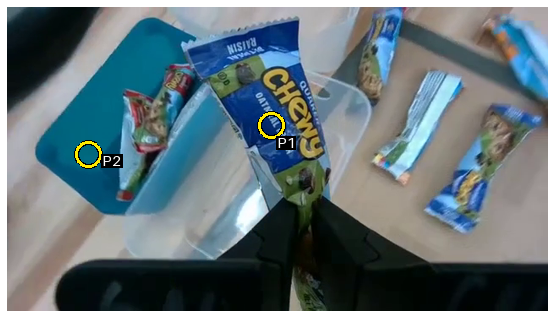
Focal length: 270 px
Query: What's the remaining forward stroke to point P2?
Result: 19.2 centimetres ahead.
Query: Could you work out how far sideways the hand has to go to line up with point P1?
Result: 1.3 centimetres to the left, roughly.
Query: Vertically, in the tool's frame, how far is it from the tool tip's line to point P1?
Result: Move 3.4 centimetres up.
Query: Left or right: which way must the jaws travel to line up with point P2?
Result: Left!
